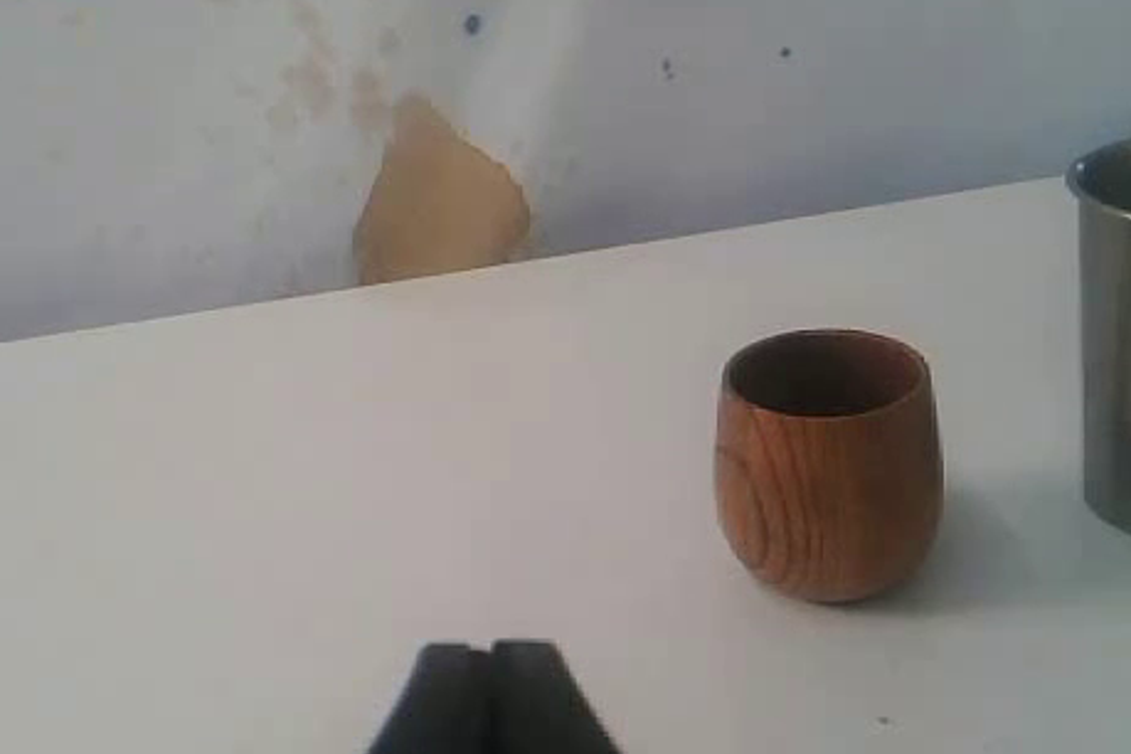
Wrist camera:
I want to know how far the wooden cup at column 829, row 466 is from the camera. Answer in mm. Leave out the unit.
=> 377
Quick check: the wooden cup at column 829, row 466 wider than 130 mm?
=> no
